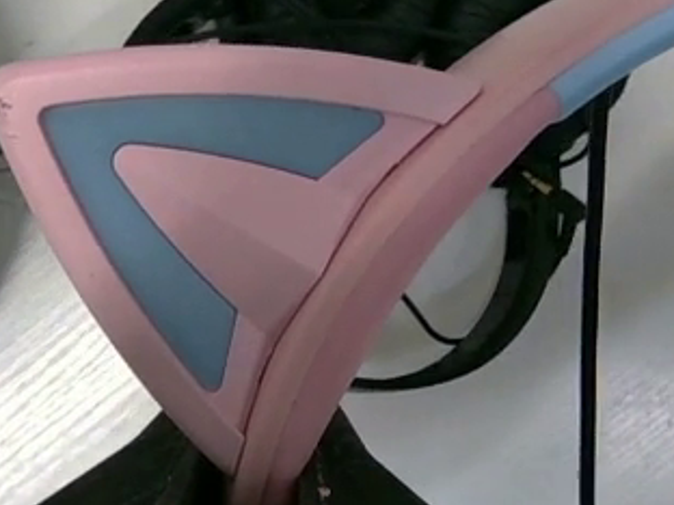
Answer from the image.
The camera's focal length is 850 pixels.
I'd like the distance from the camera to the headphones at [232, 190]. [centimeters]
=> I'd say 9.3 centimeters.
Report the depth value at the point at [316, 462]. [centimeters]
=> Roughly 10.2 centimeters from the viewpoint.
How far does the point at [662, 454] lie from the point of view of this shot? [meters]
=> Close to 0.325 meters.
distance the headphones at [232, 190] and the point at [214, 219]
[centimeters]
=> Estimated: 0.4 centimeters.
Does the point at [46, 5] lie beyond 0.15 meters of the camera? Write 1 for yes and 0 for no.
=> 1
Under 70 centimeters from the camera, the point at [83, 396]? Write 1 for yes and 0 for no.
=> 1
